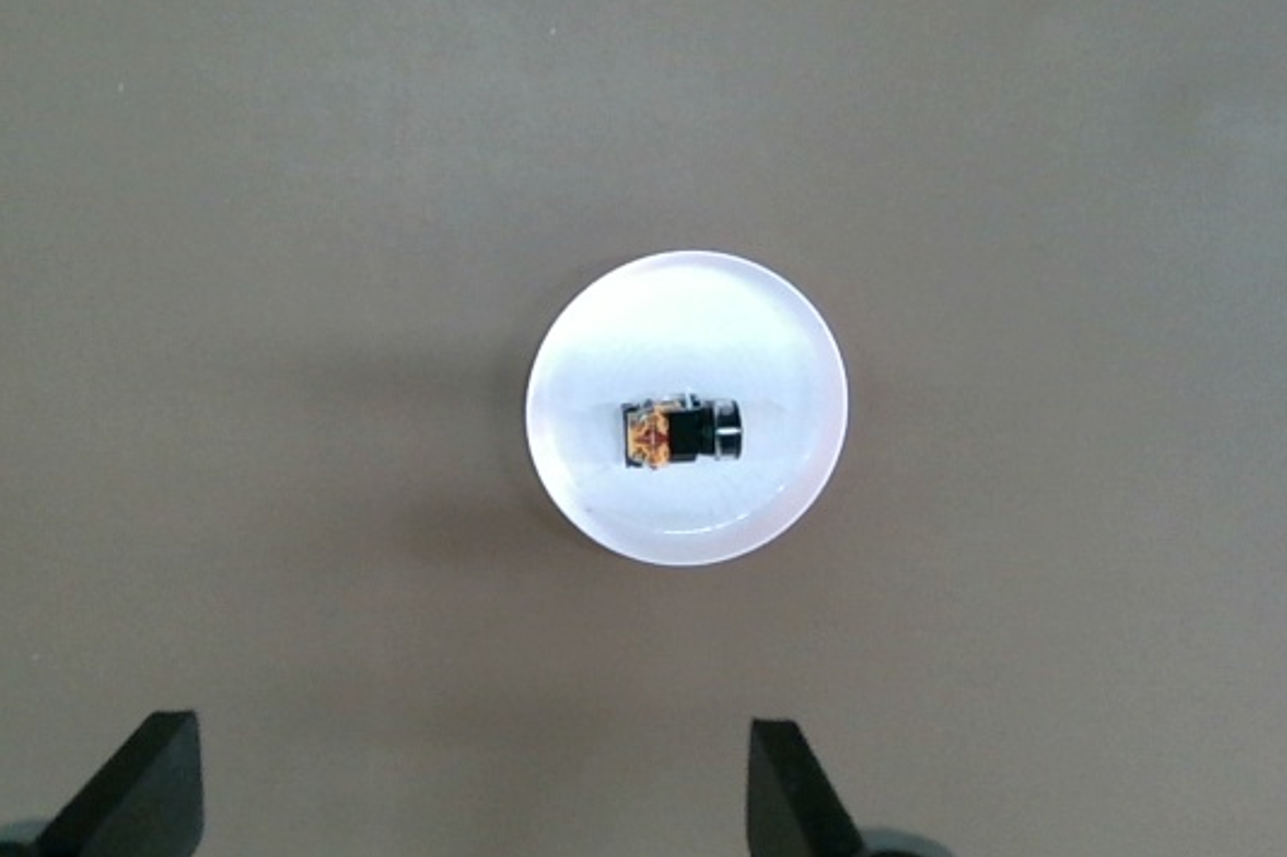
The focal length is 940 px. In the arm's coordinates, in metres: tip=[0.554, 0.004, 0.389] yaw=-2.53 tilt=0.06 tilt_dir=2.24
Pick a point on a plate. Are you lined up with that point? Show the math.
Plate: at (701, 324)
Where the gripper would land: (517, 388)
Offset right in the image ≈ 0.108 m
Offset up in the image ≈ 0.037 m
Image right, in the arm's axes = (cos(yaw), sin(yaw)) = (cos(-2.53), sin(-2.53)) = (-0.819, -0.574)
Image up, in the arm's axes = (-sin(yaw), cos(yaw)) = (0.574, -0.819)
Move = offset right × image right + offset up × image up = 0.108 × (-0.819, -0.574) + 0.037 × (0.574, -0.819) = (-0.067, -0.092) m
Target = tip + move = (0.554, 0.004) + (-0.067, -0.092) = (0.487, -0.088) m
Length of the move = √((-0.067)² + (-0.092)²) = 0.114 m
Lined up (within 0.02 m)? 0.114 ≥ 0.02, so no
